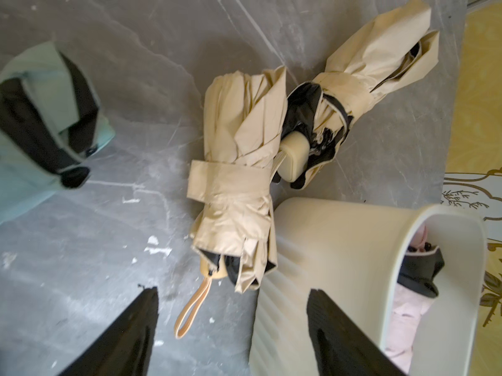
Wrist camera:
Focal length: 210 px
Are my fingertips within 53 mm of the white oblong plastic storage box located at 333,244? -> No
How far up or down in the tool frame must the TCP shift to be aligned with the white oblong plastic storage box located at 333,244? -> 3.0 cm down
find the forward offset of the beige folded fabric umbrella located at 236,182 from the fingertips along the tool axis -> 8.3 cm
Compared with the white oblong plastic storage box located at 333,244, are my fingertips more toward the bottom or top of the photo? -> Bottom
